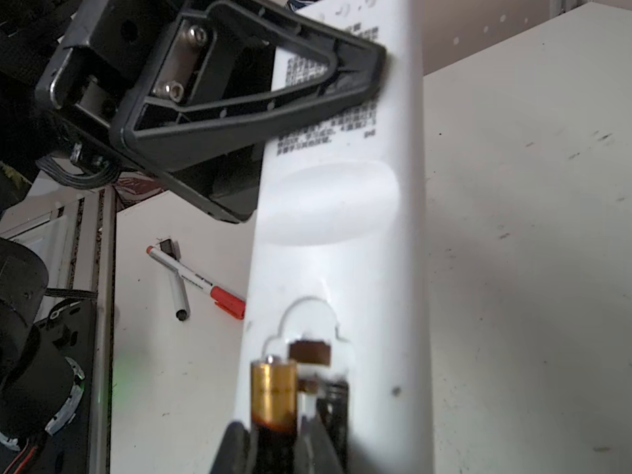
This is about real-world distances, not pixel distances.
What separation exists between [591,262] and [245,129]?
316 mm

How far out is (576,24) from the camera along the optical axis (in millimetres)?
606

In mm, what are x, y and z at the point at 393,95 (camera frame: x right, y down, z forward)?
(20, -36, 122)

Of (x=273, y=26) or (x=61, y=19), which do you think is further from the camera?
(x=61, y=19)

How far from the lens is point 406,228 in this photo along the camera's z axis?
112mm

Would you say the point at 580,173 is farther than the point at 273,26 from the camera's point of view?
Yes

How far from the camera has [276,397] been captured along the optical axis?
9.3 centimetres

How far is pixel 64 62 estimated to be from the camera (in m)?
0.14

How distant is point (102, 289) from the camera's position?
1.509ft

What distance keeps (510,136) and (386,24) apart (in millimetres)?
393

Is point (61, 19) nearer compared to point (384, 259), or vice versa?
point (384, 259)

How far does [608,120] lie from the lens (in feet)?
1.50

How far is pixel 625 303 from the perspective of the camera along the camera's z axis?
328mm

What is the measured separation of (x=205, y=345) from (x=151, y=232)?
0.594ft

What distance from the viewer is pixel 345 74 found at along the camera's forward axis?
0.12m

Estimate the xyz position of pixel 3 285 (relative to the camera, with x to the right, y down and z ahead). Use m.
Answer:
(-0.206, 0.029, 0.286)

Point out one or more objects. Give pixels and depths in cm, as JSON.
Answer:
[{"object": "battery", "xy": [274, 391], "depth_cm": 9.4}]

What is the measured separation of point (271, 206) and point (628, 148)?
419 millimetres
